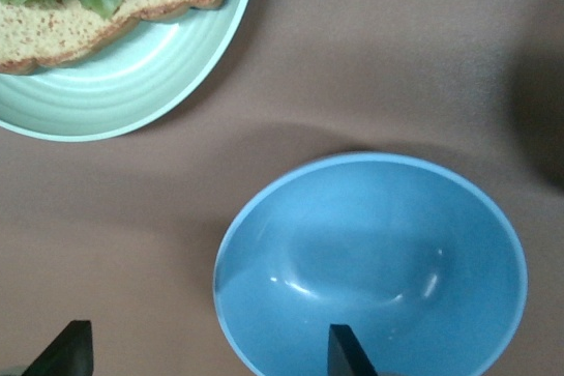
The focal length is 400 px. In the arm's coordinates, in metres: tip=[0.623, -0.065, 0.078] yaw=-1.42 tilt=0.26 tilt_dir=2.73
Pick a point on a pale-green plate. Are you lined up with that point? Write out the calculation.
Pale-green plate: at (119, 90)
Spot straight below the gripper: (223, 304)
Error right in the picture ≈ -0.061 m
Error up in the picture ≈ 0.097 m
Picture right, in the arm's axes = (cos(yaw), sin(yaw)) = (cos(-1.42), sin(-1.42)) = (0.150, -0.989)
Picture up, in the arm's axes = (-sin(yaw), cos(yaw)) = (0.989, 0.150)
Move = error right · picture right + error up · picture up = -0.061 · (0.150, -0.989) + 0.097 · (0.989, 0.150) = (0.087, 0.075) m
Target = tip + move = (0.623, -0.065) + (0.087, 0.075) = (0.710, 0.010) m
Length of the move = √(0.087² + 0.075²) = 0.115 m
Lined up (within 0.02 m)? 0.115 ≥ 0.02, so no
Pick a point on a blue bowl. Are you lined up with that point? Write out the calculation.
Blue bowl: at (383, 244)
Spot straight below the gripper: (223, 304)
Error right in the picture ≈ 0.083 m
Error up in the picture ≈ 0.012 m
Picture right, in the arm's axes = (cos(yaw), sin(yaw)) = (cos(-1.42), sin(-1.42)) = (0.150, -0.989)
Picture up, in the arm's axes = (-sin(yaw), cos(yaw)) = (0.989, 0.150)
Move = error right · picture right + error up · picture up = 0.083 · (0.150, -0.989) + 0.012 · (0.989, 0.150) = (0.024, -0.080) m
Target = tip + move = (0.623, -0.065) + (0.024, -0.080) = (0.647, -0.145) m
Length of the move = √(0.024² + (-0.080)²) = 0.084 m
Lined up (within 0.02 m)? 0.084 ≥ 0.02, so no
